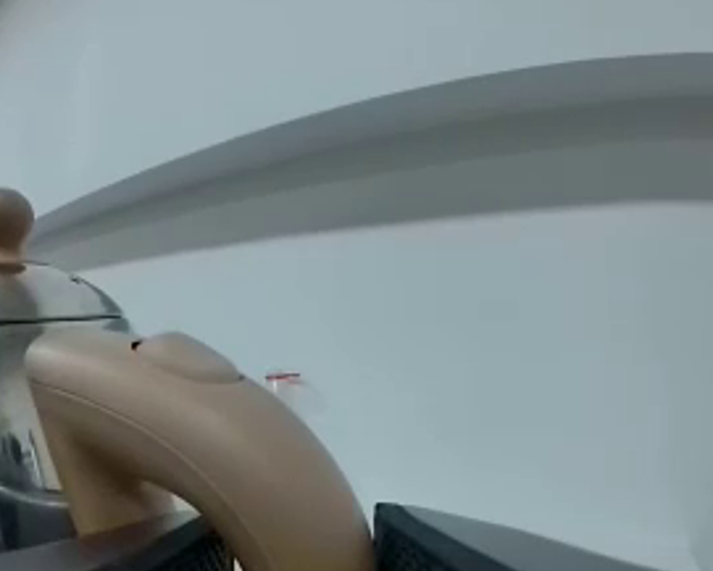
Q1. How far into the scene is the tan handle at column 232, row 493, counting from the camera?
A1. I'd estimate 7.4cm.

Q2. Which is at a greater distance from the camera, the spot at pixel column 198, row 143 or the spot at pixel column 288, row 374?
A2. The spot at pixel column 288, row 374 lies farther out.

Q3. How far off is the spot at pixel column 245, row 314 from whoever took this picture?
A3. Maybe 71.3cm.

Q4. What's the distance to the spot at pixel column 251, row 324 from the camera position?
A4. 70.9cm, roughly.

